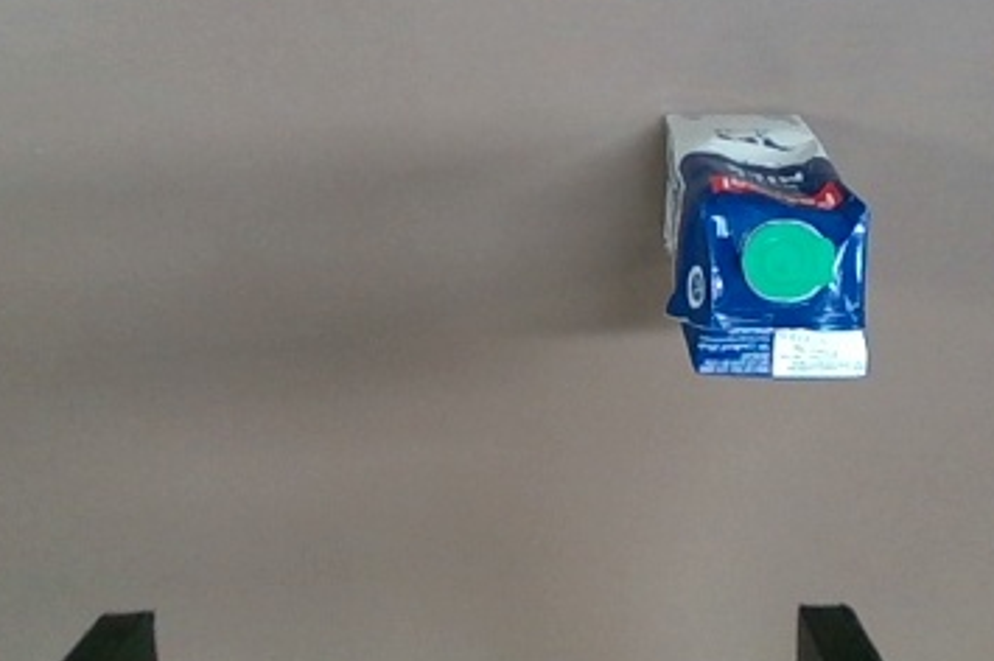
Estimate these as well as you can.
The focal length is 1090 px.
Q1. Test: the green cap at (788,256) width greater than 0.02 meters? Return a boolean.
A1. true

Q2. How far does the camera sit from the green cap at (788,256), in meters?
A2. 0.422 meters

